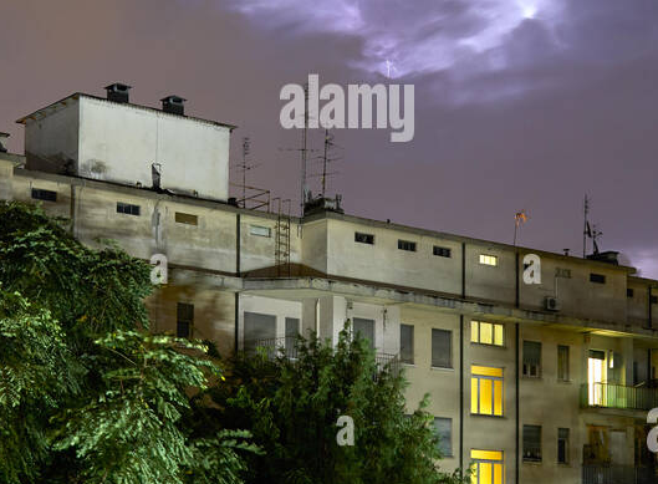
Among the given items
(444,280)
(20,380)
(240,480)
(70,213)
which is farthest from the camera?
(444,280)

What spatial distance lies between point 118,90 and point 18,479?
2567 centimetres

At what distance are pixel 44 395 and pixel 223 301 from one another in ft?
71.6

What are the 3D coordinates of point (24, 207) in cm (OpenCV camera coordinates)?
(-704, -81, 3144)

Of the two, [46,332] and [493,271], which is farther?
[493,271]

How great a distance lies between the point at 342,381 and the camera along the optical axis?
34780 millimetres

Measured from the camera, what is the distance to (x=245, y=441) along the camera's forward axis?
3354 centimetres

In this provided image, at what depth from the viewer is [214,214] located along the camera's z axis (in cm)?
4839

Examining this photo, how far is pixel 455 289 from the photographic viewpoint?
177 feet

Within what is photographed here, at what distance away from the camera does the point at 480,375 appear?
53.7 metres

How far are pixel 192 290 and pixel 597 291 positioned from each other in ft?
67.4

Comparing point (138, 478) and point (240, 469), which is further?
point (240, 469)

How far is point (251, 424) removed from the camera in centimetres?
3535

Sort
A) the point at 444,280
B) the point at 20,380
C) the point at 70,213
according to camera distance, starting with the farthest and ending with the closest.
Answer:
the point at 444,280
the point at 70,213
the point at 20,380

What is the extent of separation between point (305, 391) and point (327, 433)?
52.4 inches

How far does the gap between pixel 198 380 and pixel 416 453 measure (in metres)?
8.05

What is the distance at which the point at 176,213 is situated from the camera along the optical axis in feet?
155

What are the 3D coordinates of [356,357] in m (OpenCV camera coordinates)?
(0.70, 2.94, 34.80)

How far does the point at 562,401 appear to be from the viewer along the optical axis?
56.6 meters

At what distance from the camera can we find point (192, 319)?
153ft

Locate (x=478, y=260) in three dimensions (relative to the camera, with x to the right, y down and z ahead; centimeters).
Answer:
(606, 75, 5514)

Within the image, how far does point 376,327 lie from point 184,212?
335 inches
